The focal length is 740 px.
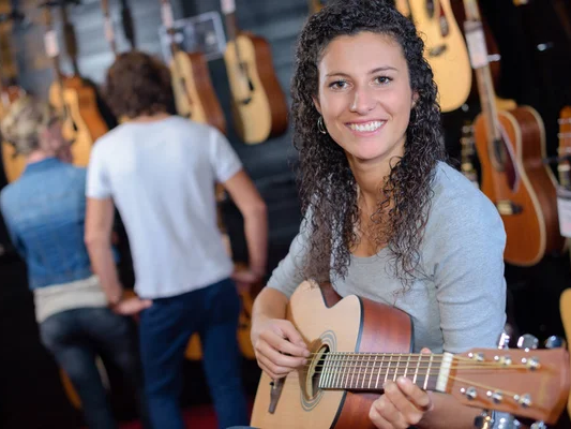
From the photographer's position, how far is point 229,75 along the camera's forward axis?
4.05 metres

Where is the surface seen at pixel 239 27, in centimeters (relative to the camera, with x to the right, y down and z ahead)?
(-26, -105, 413)

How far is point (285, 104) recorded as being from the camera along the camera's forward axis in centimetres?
387

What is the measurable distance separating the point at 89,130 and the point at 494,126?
7.48ft

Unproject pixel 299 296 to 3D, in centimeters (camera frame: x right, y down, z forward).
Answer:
(4, 21, 186)

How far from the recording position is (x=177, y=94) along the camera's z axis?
4166mm

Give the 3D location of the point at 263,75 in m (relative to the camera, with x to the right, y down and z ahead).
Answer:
(-0.12, -0.73, 3.88)

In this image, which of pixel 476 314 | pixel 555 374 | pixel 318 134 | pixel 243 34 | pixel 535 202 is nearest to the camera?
pixel 555 374

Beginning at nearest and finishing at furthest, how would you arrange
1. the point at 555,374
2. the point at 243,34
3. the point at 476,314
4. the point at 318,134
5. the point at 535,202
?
1. the point at 555,374
2. the point at 476,314
3. the point at 318,134
4. the point at 535,202
5. the point at 243,34

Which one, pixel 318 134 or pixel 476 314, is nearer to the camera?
pixel 476 314

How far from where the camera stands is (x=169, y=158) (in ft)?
9.38

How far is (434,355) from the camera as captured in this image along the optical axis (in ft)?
4.34

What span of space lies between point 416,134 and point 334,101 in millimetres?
178

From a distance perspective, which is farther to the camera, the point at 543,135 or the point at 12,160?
the point at 12,160

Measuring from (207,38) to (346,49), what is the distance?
297cm

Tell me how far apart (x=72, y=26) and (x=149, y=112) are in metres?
1.78

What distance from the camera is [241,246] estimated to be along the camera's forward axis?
14.6ft

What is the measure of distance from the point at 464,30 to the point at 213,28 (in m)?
1.85

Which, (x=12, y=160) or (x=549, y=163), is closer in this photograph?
(x=549, y=163)

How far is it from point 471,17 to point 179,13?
2058mm

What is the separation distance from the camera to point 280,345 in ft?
5.53

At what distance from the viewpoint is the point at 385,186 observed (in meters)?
1.49

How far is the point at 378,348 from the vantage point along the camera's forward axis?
1515mm
